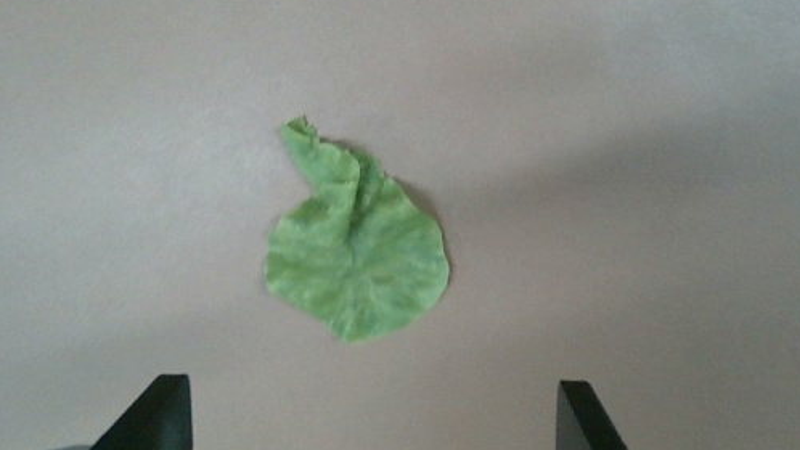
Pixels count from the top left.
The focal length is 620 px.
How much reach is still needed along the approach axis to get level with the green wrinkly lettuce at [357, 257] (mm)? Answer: 234 mm.
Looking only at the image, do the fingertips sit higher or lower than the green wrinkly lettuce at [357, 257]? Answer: Lower.
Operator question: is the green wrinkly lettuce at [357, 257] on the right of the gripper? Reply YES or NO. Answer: NO.
